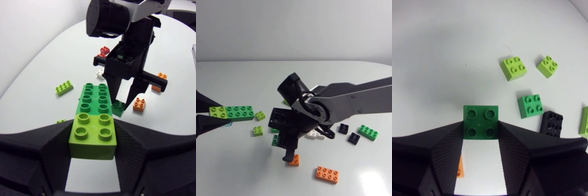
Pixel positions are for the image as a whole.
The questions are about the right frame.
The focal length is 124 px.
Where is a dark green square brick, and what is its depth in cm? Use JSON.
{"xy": [480, 122], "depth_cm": 10.7}
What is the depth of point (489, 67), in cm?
20.4
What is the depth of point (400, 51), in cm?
19.4
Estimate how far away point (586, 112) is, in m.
0.189
